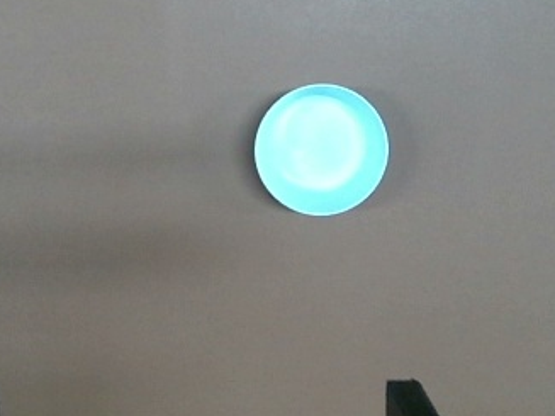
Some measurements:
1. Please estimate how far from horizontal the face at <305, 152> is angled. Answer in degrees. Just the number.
0
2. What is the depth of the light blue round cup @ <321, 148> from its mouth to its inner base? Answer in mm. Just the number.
21
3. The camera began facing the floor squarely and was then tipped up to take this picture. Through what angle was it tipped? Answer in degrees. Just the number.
14
